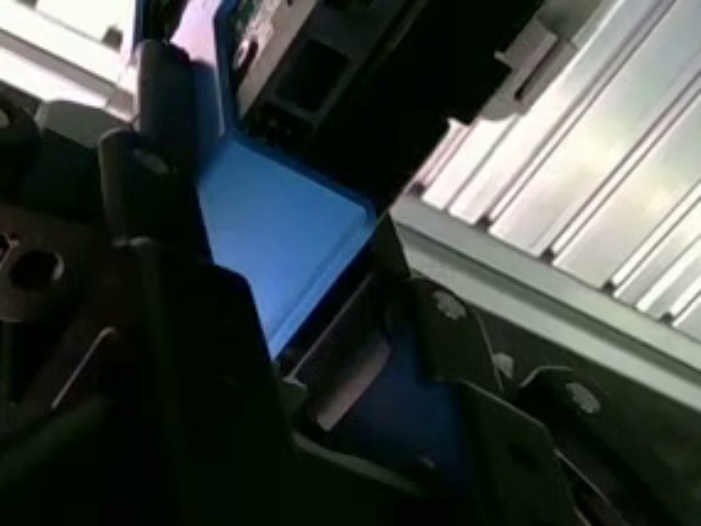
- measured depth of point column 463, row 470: 9.7 cm
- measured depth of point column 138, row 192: 10.7 cm
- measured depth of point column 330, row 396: 13.1 cm
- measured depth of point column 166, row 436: 7.6 cm
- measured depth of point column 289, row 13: 13.0 cm
